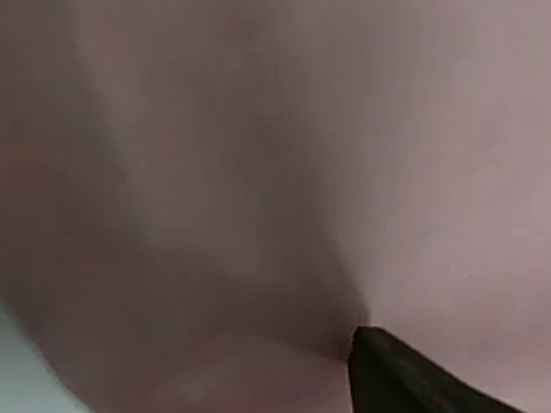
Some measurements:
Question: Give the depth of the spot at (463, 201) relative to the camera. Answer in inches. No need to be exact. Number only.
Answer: 6

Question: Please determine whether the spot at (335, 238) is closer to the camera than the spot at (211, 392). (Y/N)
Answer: Y

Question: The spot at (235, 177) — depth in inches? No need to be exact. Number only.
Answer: 5

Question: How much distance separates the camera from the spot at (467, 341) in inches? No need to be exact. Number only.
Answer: 6

